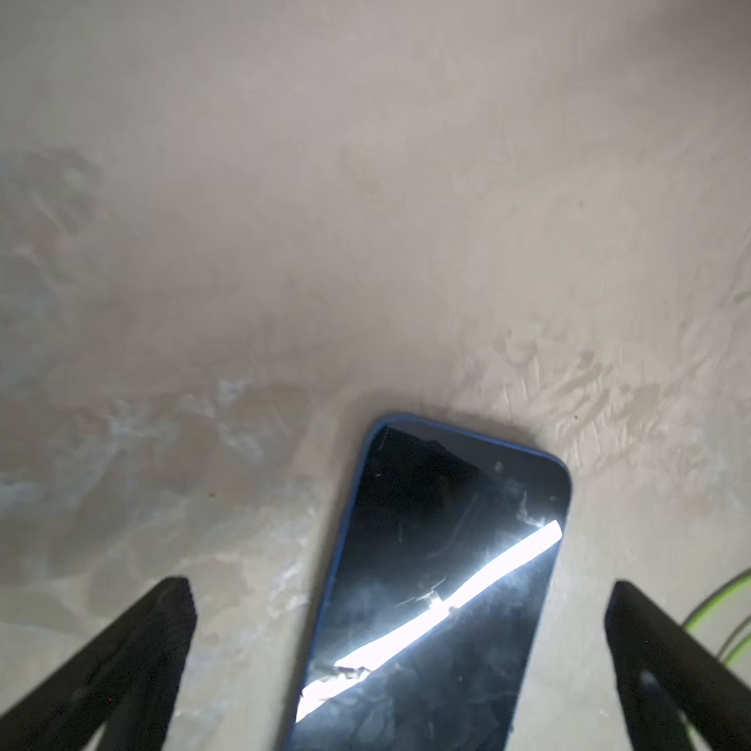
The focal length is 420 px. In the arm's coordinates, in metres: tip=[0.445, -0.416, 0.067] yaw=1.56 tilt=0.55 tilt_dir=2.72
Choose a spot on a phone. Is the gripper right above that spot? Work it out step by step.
Phone: at (445, 584)
Where the gripper would land: (382, 544)
Gap right in the picture ~ 0.021 m
Gap up in the picture ~ -0.014 m
Picture right, in the arm's axes = (cos(yaw), sin(yaw)) = (cos(1.56), sin(1.56)) = (0.011, 1.000)
Picture up, in the arm's axes = (-sin(yaw), cos(yaw)) = (-1.000, 0.011)
Move = gap right * picture right + gap up * picture up = 0.021 * (0.011, 1.000) + (-0.014) * (-1.000, 0.011) = (0.014, 0.021) m
Goal = tip + move = (0.445, -0.416) + (0.014, 0.021) = (0.459, -0.395) m
Length of the move = sqrt(0.014**2 + 0.021**2) = 0.025 m
Lined up (within 0.02 m)? 0.025 >= 0.02, so no
